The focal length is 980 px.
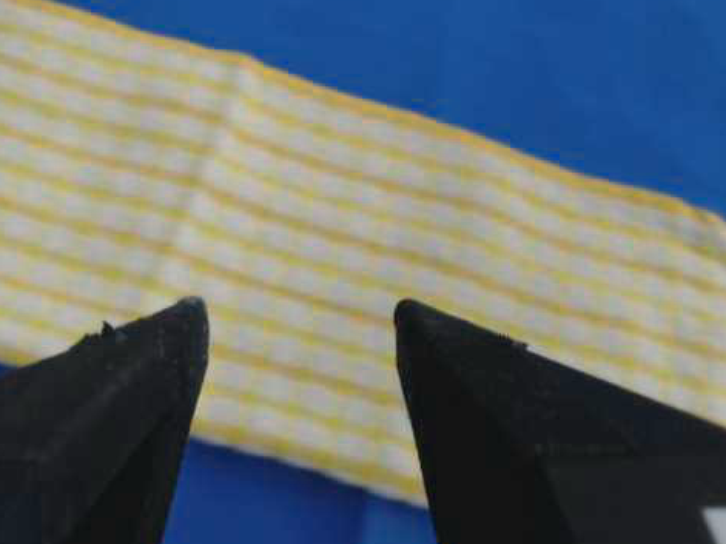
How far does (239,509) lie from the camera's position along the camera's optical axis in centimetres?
28.3

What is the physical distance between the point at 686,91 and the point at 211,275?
0.680 feet

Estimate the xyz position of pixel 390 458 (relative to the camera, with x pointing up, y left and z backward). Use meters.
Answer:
(-0.057, -0.008, -0.298)

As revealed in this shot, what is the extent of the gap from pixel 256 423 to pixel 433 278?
7.9 centimetres

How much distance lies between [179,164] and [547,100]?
143 mm

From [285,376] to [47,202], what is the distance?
97mm

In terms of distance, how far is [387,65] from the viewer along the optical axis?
364mm

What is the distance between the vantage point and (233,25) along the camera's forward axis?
1.175 ft

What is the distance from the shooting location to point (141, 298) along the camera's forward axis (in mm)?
304

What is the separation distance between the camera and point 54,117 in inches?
12.85

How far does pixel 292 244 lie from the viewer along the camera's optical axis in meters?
0.323

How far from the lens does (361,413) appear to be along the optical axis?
30.3 centimetres

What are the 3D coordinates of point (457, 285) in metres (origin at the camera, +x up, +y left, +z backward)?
(-0.005, -0.031, -0.331)

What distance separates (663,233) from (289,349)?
0.487ft

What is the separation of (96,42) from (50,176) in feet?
0.180

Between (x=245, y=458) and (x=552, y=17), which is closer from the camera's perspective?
(x=245, y=458)

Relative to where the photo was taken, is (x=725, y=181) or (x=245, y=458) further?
(x=725, y=181)

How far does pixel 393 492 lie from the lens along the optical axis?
294 mm

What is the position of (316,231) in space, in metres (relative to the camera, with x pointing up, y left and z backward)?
(0.013, 0.015, -0.327)

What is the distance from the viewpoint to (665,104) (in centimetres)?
39.1
